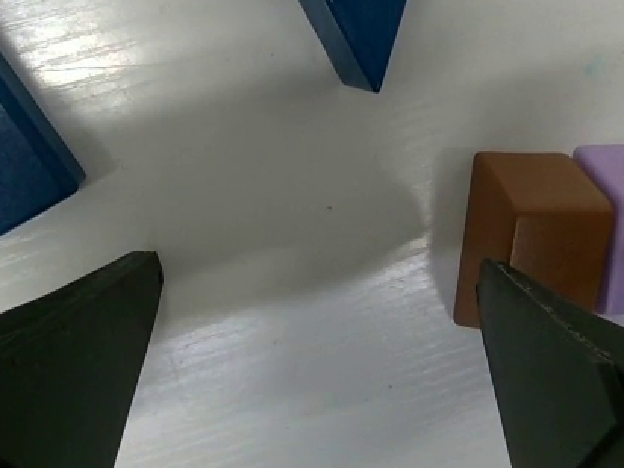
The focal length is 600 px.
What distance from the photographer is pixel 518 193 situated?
0.15 meters

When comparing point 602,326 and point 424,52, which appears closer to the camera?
point 602,326

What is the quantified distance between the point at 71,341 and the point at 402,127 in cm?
9.5

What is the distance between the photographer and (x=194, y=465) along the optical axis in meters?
0.18

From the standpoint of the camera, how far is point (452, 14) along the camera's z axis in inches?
5.91

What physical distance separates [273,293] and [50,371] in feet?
0.24

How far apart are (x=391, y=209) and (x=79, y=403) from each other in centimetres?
9.1

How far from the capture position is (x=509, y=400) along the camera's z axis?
0.12 metres

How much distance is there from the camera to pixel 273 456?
18.1 cm

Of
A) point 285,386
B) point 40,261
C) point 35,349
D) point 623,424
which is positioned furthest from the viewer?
point 285,386

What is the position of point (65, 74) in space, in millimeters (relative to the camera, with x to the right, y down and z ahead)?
(-56, -36, 136)

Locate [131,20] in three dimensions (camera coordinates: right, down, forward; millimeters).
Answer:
(-41, -49, 135)

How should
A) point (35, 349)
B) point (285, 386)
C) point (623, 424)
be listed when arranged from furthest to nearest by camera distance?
point (285, 386) > point (35, 349) > point (623, 424)

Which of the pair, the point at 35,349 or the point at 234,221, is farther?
the point at 234,221

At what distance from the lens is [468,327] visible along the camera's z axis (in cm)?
18.1

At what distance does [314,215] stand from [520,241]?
0.05 m

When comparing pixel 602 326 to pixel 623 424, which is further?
pixel 602 326

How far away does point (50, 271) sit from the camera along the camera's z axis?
5.90 inches

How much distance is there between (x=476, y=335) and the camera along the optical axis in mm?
183

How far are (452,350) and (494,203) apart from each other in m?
0.05

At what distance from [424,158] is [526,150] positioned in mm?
31

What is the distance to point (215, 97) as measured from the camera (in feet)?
0.47

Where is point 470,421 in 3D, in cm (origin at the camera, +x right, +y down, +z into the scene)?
(5.1, 6.1, 19.4)
